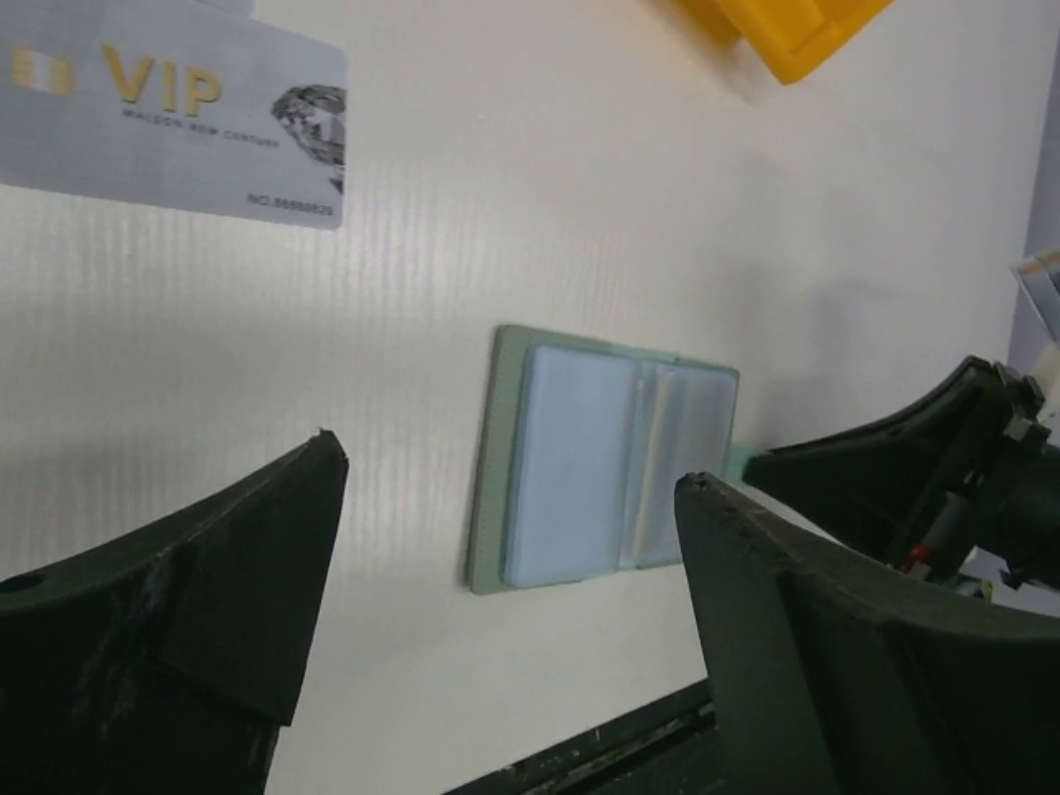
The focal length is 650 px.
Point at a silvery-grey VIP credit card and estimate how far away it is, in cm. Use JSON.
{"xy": [168, 103], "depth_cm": 16.7}
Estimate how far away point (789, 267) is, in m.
0.37
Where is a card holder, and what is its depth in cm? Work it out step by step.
Location: (613, 426)
Edges: (605, 573), (633, 358)
Size in pixels = √((633 - 605)² + (573 - 358)²) = 217 px
True size ≈ 9.7 cm
Distance from the camera = focal length × true size / size in pixels = 650 × 9.7 / 217 = 29.1 cm
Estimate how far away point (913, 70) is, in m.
0.44
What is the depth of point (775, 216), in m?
0.35
